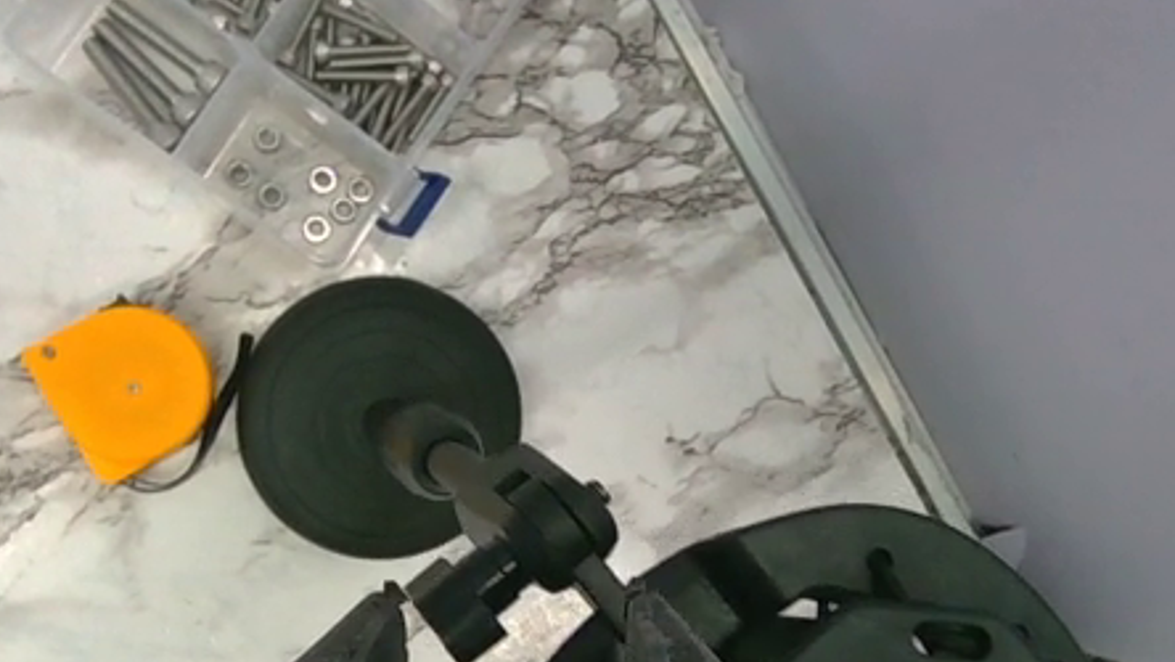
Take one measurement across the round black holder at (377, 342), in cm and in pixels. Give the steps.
Physical size ≈ 10.8 cm
Edge pixels: (295, 532), (451, 298)
Size in the image = √((451 - 295)² + (532 - 298)²) = 281 px
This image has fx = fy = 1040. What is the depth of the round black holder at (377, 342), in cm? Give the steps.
Distance from the camera = focal length × physical size / size in the image = 1040 × 10.8 / 281 = 40.0 cm
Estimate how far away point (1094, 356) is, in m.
0.389
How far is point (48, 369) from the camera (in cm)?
36.8
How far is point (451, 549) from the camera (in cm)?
42.1
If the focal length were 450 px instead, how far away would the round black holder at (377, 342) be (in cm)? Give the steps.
Distance from the camera = focal length × physical size / size in the image = 450 × 10.8 / 281 = 17.3 cm
